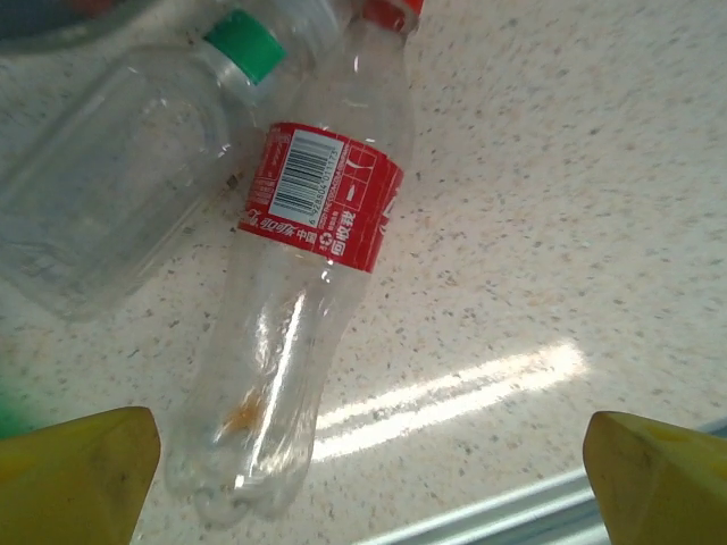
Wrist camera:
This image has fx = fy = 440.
> Holding the gripper in place, does the green cap at (x=247, y=45) have to shift left to align with it horizontally?
No.
> What 3D move in camera directions (left/right, up/down, forward/back) takes the green cap at (x=247, y=45) to the position of the red label at (x=327, y=204)?
Right: 3.2 centimetres, down: 6.3 centimetres and back: 0.5 centimetres.
